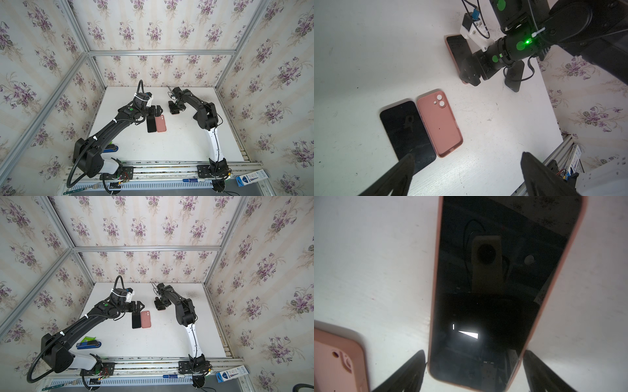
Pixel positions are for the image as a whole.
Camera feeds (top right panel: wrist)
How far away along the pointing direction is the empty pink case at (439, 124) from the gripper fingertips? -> 166 millimetres
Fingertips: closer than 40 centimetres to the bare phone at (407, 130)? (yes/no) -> yes
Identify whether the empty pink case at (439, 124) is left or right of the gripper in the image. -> left
